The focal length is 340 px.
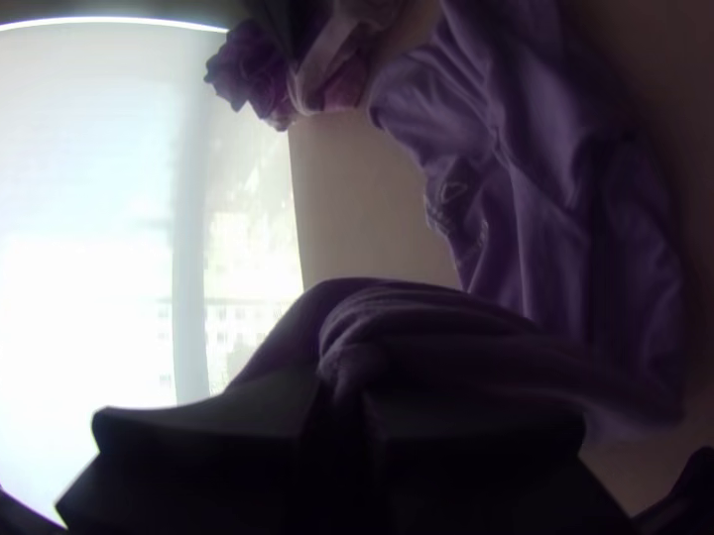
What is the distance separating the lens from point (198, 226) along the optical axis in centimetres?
61.5

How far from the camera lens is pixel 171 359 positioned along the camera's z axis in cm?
51.8

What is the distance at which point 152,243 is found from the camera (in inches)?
22.07

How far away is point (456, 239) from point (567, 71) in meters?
0.140

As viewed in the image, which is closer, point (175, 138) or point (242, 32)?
point (242, 32)

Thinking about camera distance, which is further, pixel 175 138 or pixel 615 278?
pixel 175 138

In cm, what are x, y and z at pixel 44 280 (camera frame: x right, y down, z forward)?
(-55.5, 2.1, 41.9)

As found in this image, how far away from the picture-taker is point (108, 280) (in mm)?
496

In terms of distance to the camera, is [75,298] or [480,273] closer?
[480,273]

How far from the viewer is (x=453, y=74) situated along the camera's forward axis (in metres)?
0.222

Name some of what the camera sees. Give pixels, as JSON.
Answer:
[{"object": "shirt", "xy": [439, 338]}]

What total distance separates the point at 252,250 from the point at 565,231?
0.586m

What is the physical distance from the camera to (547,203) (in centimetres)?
16.0

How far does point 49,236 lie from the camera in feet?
1.461

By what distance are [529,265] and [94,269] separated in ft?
2.124

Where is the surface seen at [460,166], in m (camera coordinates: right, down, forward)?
(0.077, -0.074, 0.236)

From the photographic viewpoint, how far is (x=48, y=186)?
463 millimetres

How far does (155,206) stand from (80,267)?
0.635ft
